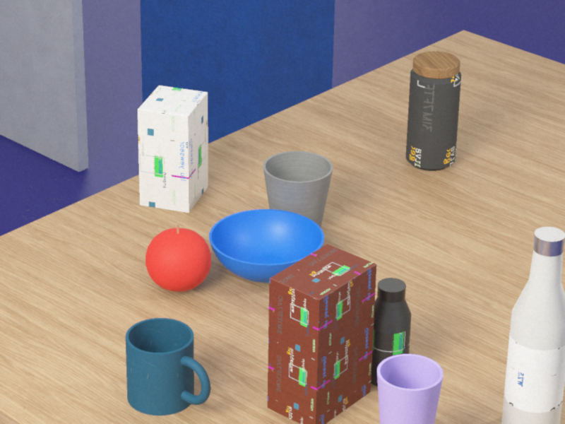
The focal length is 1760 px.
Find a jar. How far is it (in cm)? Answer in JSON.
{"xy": [433, 111], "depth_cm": 230.7}
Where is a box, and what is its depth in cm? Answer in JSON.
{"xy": [320, 335], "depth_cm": 177.2}
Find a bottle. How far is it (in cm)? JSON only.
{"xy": [538, 338], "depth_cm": 175.0}
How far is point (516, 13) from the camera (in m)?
5.181
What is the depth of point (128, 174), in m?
4.223
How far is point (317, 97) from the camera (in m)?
2.556
